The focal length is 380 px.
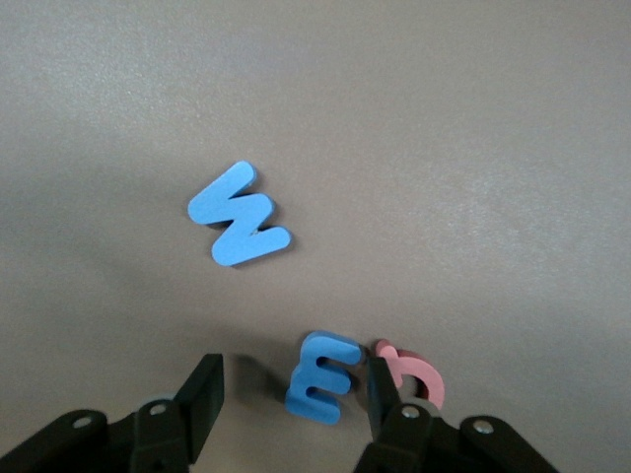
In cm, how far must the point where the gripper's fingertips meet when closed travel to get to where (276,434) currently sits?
2.4

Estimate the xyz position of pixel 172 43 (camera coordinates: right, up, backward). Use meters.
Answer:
(-0.059, 0.080, -0.154)

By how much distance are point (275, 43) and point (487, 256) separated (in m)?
0.124

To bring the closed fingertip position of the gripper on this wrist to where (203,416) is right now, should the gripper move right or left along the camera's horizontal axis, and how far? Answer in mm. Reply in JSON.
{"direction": "left", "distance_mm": 30}

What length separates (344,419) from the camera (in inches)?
6.54

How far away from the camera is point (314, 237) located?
6.29 inches

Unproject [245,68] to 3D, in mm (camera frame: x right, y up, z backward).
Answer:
(-29, 70, -154)

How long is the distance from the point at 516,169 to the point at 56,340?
20.8cm

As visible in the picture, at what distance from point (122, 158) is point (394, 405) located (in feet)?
0.462

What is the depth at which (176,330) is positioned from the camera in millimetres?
163

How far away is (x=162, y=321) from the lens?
0.163 meters

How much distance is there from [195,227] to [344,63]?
91mm

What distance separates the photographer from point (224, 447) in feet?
0.549

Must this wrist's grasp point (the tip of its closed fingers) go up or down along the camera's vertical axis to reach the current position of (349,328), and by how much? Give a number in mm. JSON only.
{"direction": "up", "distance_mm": 25}

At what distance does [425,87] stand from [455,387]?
0.128m

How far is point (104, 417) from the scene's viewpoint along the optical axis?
0.108 m

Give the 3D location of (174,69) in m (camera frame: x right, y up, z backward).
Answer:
(-0.059, 0.070, -0.154)

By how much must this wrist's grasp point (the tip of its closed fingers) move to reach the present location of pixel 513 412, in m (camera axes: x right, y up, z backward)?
(0.095, -0.013, -0.001)

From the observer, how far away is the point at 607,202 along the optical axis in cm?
15.8

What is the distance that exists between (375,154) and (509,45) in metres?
0.069

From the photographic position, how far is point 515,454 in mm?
94

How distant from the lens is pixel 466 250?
16.0 cm
